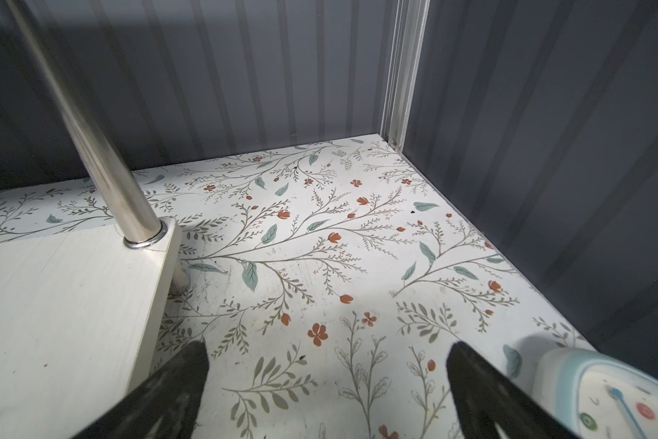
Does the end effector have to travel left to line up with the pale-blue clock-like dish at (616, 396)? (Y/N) N
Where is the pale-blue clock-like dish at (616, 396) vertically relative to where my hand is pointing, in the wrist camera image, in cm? 7.1 down
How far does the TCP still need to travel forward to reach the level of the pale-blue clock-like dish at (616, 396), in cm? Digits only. 2.3
